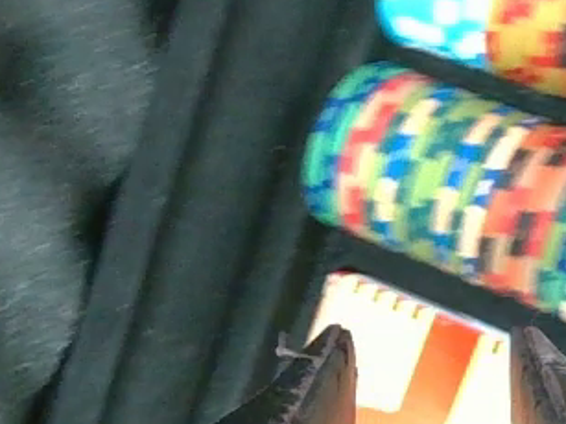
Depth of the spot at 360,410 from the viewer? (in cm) Around 18.7 centimeters.
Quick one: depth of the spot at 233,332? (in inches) About 7.5 inches from the camera.
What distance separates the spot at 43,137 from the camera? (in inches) About 7.1 inches.
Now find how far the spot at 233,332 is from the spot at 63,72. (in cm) About 6.7 centimeters apart.
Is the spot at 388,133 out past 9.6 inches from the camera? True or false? False
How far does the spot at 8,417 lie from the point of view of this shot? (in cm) Looks like 19.2 centimeters.
